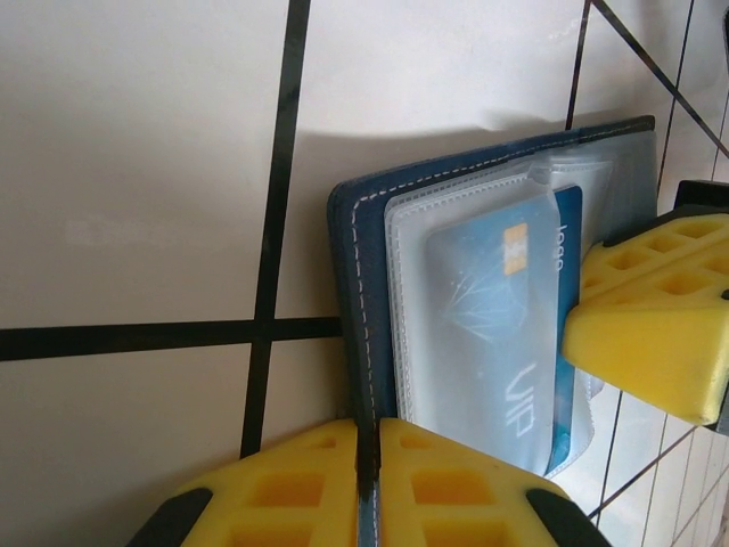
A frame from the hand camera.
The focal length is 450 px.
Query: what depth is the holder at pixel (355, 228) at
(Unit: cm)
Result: Approximately 7.6cm.
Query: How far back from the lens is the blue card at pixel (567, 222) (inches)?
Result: The depth is 4.7in.
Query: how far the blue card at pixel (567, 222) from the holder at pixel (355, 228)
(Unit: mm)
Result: Approximately 72mm.
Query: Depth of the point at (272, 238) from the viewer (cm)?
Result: About 7.5cm from the camera.
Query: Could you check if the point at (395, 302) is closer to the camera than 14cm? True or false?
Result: True
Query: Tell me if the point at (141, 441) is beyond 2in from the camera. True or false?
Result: True
